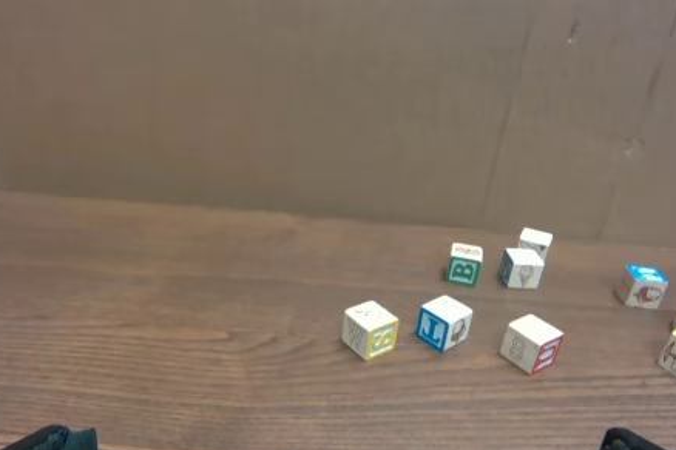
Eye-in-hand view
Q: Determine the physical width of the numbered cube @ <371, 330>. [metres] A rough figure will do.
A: About 0.05 metres.
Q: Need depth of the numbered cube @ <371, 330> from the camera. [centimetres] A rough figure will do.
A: 37 centimetres or so.
